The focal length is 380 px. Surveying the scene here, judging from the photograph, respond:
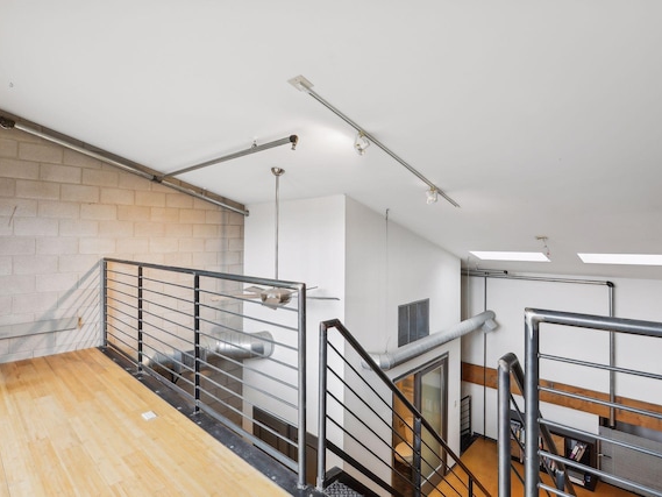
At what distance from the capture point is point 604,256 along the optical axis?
5.45m

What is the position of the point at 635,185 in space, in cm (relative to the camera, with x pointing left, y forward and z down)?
(-239, 311, -49)

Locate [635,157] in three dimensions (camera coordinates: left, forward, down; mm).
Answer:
(-2101, 2738, -628)

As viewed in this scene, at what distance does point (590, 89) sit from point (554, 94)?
0.17m

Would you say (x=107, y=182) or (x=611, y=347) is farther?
(x=611, y=347)

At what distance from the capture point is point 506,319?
775 cm

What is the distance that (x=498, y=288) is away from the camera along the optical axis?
7850 millimetres

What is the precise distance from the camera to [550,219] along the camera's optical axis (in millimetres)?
4170

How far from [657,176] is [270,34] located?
2932 millimetres

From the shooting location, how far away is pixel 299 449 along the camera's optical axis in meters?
1.98

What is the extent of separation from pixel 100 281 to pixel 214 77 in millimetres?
3026

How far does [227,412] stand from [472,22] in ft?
17.5

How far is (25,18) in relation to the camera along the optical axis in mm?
2229

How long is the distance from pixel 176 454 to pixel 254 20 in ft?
8.19

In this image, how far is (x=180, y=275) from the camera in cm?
509

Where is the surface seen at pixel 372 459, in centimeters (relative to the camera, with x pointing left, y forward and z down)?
(-51, 479, 263)

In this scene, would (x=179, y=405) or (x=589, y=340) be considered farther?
(x=589, y=340)

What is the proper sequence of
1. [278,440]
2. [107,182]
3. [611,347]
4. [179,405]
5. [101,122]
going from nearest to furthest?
1. [179,405]
2. [101,122]
3. [107,182]
4. [278,440]
5. [611,347]

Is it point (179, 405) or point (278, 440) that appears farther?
point (278, 440)

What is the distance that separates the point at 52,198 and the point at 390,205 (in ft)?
12.5

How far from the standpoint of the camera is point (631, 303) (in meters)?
6.40

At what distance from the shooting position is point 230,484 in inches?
79.3

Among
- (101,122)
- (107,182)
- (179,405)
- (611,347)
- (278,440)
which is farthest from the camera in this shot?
(611,347)
